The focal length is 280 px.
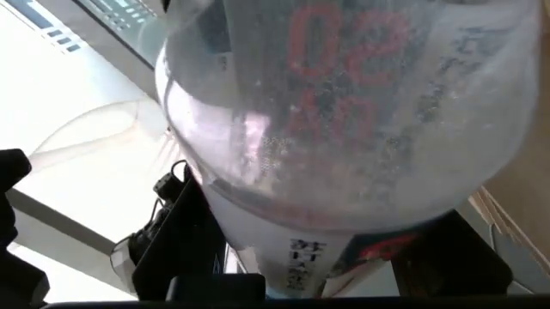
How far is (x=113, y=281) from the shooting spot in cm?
129.4

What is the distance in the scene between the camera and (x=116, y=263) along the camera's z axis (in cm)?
71.0

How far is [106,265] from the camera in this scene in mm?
1240

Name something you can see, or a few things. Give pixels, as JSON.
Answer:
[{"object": "bottle", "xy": [345, 129]}]

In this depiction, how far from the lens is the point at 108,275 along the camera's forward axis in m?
1.277
